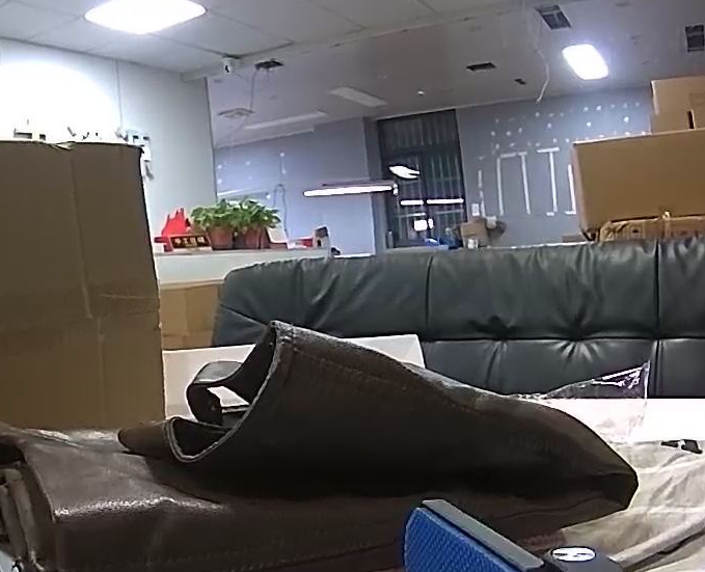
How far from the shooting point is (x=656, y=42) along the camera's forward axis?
5.410 m

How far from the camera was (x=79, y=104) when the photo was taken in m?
4.868

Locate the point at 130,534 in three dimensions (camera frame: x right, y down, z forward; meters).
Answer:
(-0.063, 0.073, 0.212)

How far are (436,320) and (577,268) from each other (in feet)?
1.165

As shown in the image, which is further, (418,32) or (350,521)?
(418,32)

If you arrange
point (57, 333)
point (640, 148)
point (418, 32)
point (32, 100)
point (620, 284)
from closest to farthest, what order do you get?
point (57, 333), point (620, 284), point (640, 148), point (32, 100), point (418, 32)

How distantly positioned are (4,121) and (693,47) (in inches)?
198.77

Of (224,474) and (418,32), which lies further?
(418,32)

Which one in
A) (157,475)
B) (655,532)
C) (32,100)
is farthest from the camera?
(32,100)

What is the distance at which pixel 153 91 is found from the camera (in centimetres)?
547.2

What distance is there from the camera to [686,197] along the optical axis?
5.772 feet

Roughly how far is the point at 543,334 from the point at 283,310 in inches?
27.39

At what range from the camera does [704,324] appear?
1440 millimetres

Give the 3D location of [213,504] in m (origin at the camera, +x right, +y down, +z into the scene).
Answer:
(-0.042, 0.068, 0.230)

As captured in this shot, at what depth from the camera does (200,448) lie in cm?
26.0

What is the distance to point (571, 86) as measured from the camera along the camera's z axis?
5.957 meters

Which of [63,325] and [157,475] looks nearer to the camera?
[157,475]

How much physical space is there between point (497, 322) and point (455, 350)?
12.0cm

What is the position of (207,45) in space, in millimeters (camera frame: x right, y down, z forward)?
(-969, -1707, 5222)

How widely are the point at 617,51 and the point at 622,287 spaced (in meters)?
4.684

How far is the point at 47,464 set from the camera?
0.240 m

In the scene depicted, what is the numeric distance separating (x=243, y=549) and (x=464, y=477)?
3.62 inches

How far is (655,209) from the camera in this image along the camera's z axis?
180.1cm
